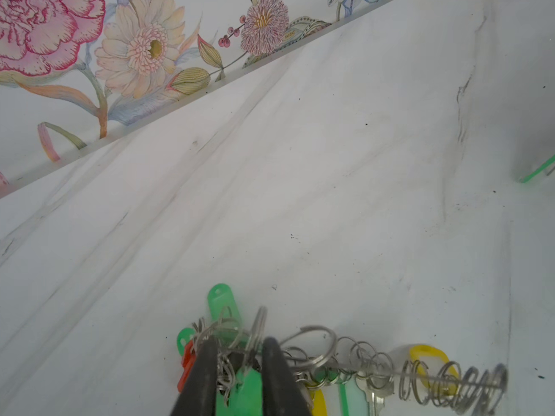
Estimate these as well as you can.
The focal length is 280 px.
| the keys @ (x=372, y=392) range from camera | 8.5 inches |
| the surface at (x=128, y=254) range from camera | 10.8 inches |
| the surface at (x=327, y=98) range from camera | 15.2 inches |
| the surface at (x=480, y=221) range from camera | 11.2 inches |
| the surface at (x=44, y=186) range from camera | 12.8 inches |
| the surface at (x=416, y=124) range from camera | 13.9 inches |
